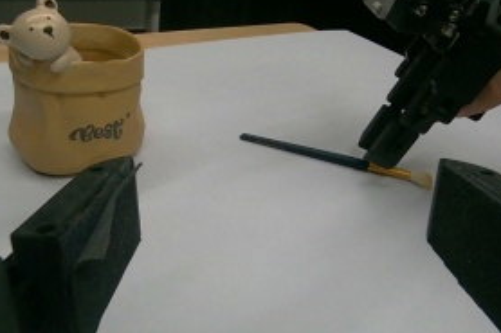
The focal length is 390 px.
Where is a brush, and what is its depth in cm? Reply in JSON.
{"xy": [303, 152], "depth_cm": 32.8}
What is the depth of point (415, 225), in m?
0.279
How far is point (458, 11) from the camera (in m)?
0.235
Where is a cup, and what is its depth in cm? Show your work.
Position in the image: (78, 108)
Endpoints: (13, 91), (143, 73)
Span in pixels = √((143 − 13)² + (91 − 73)²) = 131 px
Physical span ≈ 7.6 cm
Depth = focal length × physical span ÷ span in pixels = 390 × 7.6 ÷ 131 = 22.6 cm
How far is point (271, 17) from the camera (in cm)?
147.9
